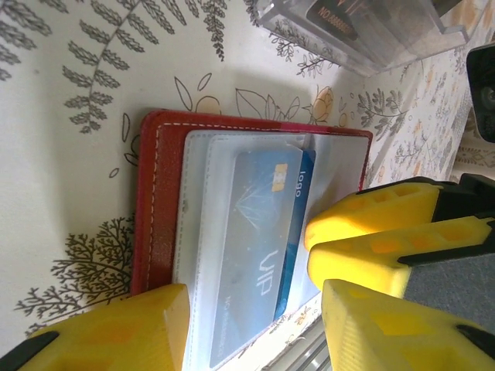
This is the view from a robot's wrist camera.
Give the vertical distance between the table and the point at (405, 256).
5.7 centimetres

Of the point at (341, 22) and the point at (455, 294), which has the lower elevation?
the point at (341, 22)

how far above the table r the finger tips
2.6 centimetres

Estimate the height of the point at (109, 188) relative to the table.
0.0 centimetres

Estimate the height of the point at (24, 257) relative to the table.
0.0 centimetres

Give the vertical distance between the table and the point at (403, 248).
5.5 centimetres

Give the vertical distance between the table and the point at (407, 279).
6.0 centimetres

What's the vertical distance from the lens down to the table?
7.4 centimetres

